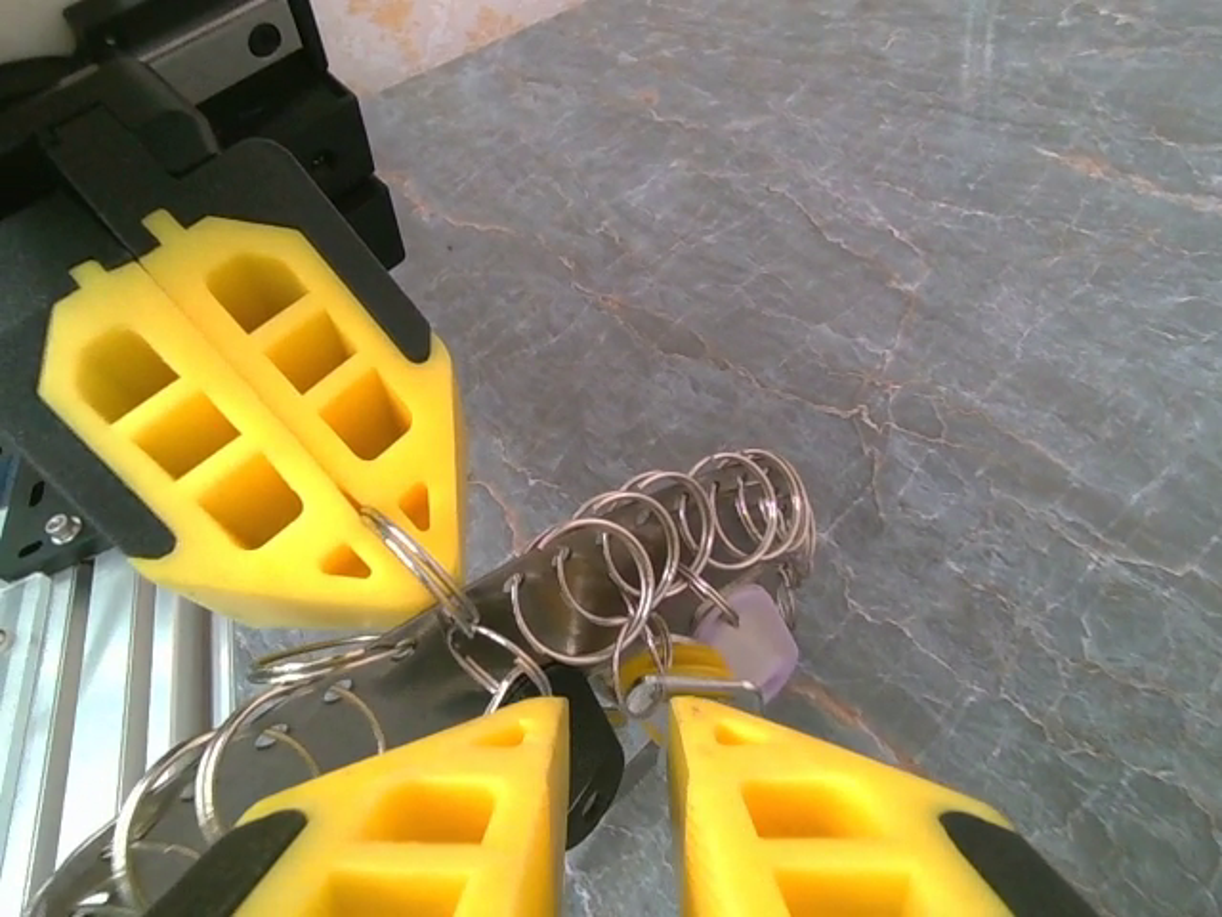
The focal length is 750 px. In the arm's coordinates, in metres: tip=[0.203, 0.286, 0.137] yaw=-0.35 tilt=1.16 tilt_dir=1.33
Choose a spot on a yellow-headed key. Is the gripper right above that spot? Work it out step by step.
Yellow-headed key: pixel (699, 665)
Spot straight below the gripper: (740, 898)
Gap right in the image: about 0.006 m, after correcting for the viewing angle (in raw pixels, the point is left of the landing spot)
Gap up in the image: about 0.024 m
Image right, in the arm's axes = (cos(yaw), sin(yaw)) = (cos(-0.35), sin(-0.35)) = (0.939, -0.343)
Image up, in the arm's axes = (-sin(yaw), cos(yaw)) = (0.343, 0.939)
Move = gap right * image right + gap up * image up = 0.006 * (0.939, -0.343) + 0.024 * (0.343, 0.939) = (0.014, 0.020) m
New position = tip + move = (0.203, 0.286) + (0.014, 0.020) = (0.217, 0.306) m
Length of the move = sqrt(0.014^2 + 0.020^2) = 0.024 m
Lined up (within 0.02 m)? 0.024 >= 0.02, so no
